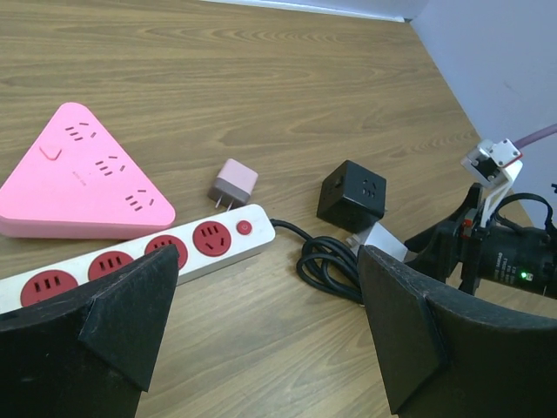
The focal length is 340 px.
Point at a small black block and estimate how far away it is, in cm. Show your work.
Position in the image: (351, 205)
Edge pixels: (322, 184), (384, 211)
Span in pixels = √((384 − 322)² + (211 − 184)²) = 68 px
Actual span ≈ 8.2 cm
Depth = focal length × actual span ÷ span in pixels = 340 × 8.2 ÷ 68 = 41.0 cm
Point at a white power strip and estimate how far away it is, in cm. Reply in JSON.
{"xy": [221, 239], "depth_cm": 32.8}
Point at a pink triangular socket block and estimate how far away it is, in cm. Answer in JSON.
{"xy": [76, 186], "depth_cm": 28.1}
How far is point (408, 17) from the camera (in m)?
0.762
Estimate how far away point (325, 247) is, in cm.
39.2
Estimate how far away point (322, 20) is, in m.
0.606
